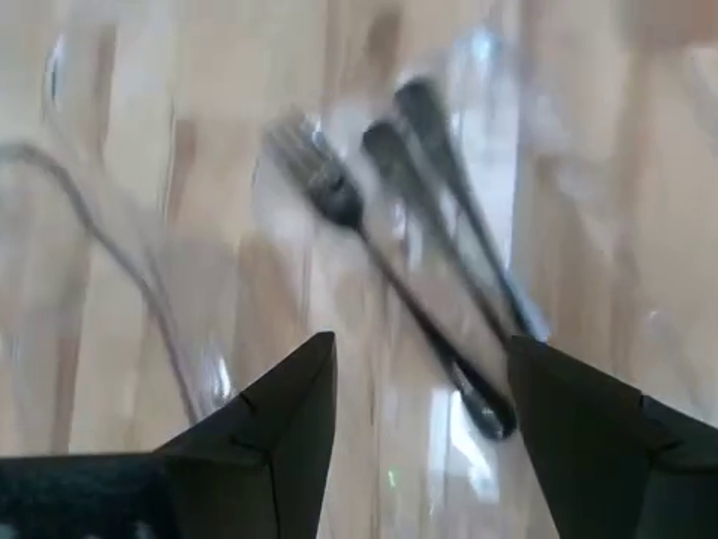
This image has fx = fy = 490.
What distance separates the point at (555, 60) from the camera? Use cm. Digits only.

21.2

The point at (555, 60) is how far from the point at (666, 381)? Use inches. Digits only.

5.8

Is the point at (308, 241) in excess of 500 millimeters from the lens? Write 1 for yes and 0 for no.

0

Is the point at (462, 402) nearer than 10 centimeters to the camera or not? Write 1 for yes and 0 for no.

0

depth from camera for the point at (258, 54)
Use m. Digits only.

0.252

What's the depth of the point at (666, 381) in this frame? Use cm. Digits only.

19.1

